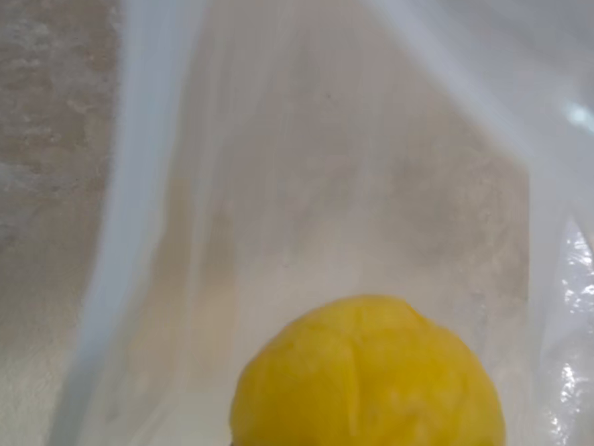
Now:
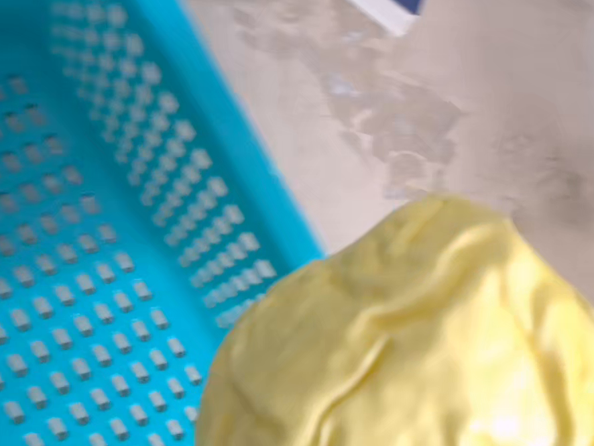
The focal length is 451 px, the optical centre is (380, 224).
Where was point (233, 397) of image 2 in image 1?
moved
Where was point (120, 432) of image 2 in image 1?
out of view
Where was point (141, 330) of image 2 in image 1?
out of view
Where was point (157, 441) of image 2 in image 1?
out of view
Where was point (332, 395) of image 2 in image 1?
moved
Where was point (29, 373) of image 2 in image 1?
out of view
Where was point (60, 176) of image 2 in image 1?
out of view
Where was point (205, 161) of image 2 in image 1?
out of view
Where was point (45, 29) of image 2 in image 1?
out of view
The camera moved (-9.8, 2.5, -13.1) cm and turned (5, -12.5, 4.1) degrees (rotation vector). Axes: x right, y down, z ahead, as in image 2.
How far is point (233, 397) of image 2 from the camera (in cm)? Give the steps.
In image 1: it moved, so can't triangulate
Estimated depth ≈ 6.7 cm
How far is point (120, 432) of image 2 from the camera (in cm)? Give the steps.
In image 1: out of view, so can't triangulate
Estimated depth ≈ 20.4 cm
